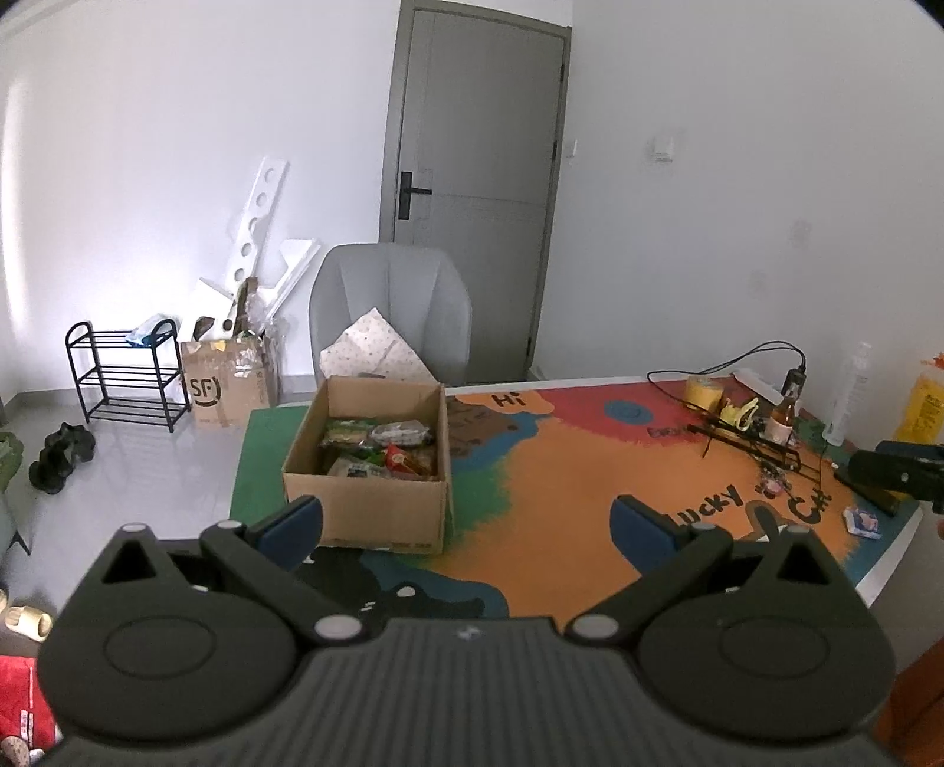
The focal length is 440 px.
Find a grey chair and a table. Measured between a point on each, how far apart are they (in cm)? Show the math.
Grey chair: pixel (393, 307), depth ≈ 127.1 cm
Table: pixel (567, 531), depth ≈ 47.9 cm
Offset in the image plane ≈ 53.1 cm
Depth offset = 127.1 − 47.9 = 79.2 cm
Straight-line distance = √(offset in the image plane² + depth offset²) = √(53.1² + 79.2²) = 95.4 cm
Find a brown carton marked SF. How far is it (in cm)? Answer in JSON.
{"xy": [227, 383], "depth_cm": 172.4}
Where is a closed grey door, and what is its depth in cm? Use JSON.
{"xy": [478, 194], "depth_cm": 198.1}
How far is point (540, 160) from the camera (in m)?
1.98
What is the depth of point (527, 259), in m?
2.21
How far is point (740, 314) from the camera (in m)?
1.08
